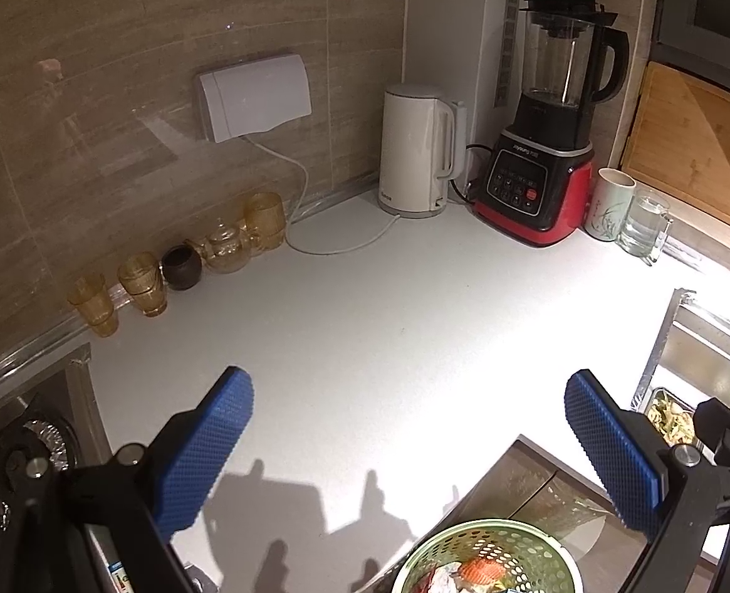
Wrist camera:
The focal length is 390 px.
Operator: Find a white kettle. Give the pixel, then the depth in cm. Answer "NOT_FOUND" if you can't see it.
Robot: (417, 151), 69.5 cm
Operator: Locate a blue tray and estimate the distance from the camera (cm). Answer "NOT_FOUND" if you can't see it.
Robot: NOT_FOUND
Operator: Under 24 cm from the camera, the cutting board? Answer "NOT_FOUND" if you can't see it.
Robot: no
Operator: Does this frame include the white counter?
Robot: yes
